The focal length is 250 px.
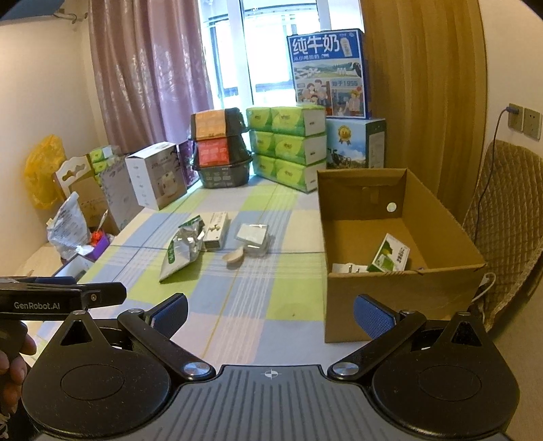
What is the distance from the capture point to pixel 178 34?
123.6cm

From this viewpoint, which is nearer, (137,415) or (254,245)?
(137,415)

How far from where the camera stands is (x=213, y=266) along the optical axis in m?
0.513

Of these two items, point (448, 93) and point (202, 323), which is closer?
point (202, 323)

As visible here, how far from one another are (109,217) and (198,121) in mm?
876

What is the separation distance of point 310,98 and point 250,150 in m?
0.279

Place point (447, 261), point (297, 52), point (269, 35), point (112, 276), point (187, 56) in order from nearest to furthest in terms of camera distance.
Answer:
point (447, 261)
point (112, 276)
point (297, 52)
point (187, 56)
point (269, 35)

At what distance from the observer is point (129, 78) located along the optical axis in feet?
4.711

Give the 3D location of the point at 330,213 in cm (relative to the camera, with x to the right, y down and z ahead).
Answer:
(14.1, -5.0, 58.2)

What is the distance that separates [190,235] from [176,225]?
0.448 ft

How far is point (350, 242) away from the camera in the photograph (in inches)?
20.26

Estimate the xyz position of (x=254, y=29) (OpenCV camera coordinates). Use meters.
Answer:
(-0.126, -1.636, 1.538)

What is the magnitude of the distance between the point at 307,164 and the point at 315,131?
0.094 meters

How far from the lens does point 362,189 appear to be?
534 millimetres

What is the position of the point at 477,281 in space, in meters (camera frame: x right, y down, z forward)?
(0.263, 0.059, 0.241)

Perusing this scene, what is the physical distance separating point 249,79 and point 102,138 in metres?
1.366

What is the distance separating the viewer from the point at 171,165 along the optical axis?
75.6 cm

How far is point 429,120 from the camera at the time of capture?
0.695 meters

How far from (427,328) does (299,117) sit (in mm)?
641

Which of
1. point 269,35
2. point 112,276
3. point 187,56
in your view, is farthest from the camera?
point 269,35

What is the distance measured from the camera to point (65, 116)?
1374mm

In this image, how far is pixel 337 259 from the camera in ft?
1.568

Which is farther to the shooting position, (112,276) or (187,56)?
(187,56)
